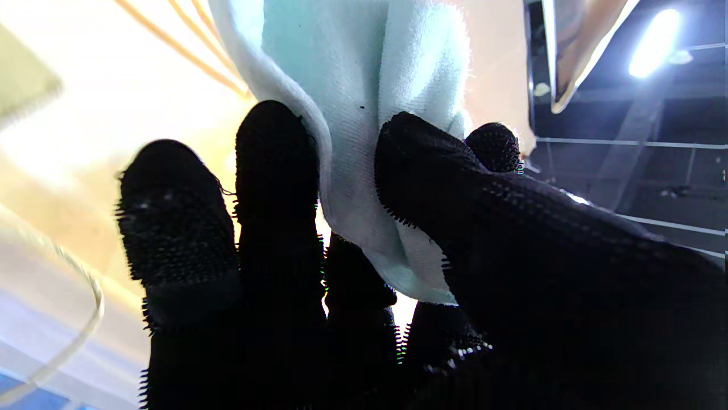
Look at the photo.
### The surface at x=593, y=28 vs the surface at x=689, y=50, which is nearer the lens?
the surface at x=593, y=28

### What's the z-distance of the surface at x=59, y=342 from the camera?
34 centimetres

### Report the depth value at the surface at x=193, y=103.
45 centimetres

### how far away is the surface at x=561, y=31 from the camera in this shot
126 centimetres

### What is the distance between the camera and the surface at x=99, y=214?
37 centimetres

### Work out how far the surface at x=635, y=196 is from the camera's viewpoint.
258 centimetres

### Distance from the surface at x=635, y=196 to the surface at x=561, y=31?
208 centimetres

